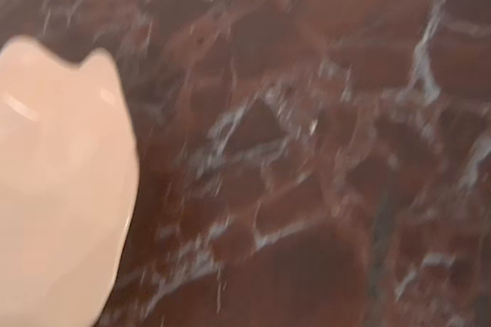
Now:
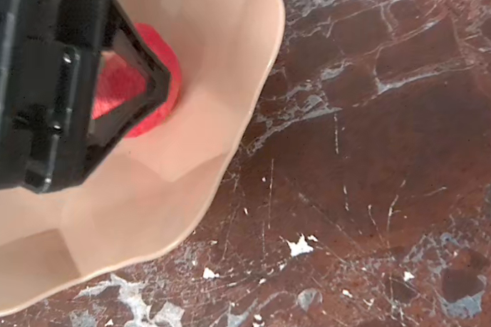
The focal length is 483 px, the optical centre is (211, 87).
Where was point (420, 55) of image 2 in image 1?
[293, 208]
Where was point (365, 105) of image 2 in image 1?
[245, 260]
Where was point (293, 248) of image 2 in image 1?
out of view
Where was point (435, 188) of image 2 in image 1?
out of view
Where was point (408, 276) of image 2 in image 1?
out of view
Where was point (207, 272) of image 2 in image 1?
out of view
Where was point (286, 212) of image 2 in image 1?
out of view
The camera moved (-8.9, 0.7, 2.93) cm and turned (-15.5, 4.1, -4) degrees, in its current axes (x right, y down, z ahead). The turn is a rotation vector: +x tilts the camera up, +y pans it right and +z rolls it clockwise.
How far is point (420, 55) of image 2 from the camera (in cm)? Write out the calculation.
Same point in image 1: (293, 208)
Lens distortion: small, but non-square pixels can throw off triangulation
Estimated depth: about 26.3 cm
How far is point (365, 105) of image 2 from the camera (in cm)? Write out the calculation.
Same point in image 1: (245, 260)
Lens distortion: small, but non-square pixels can throw off triangulation
Estimated depth: about 26.2 cm
